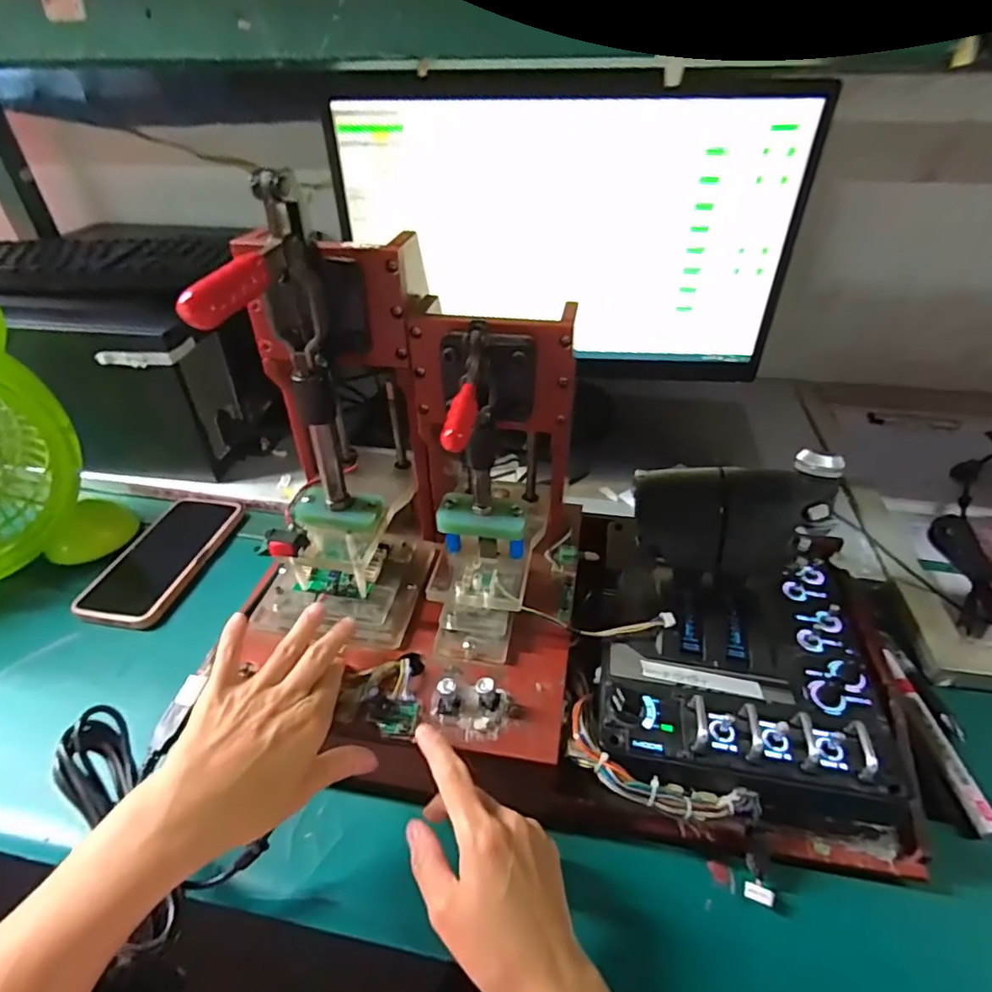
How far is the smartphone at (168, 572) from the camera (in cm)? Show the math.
Edges: (224, 502), (104, 624)
Physical size across the line of sight ≈ 17.4 cm
Size in the image = √((224 − 104)² + (624 − 502)²) = 171 px
Focal length ≈ 570 px
Distance = focal length × physical size / size in the image = 570 × 17.4 / 171 = 58.0 cm
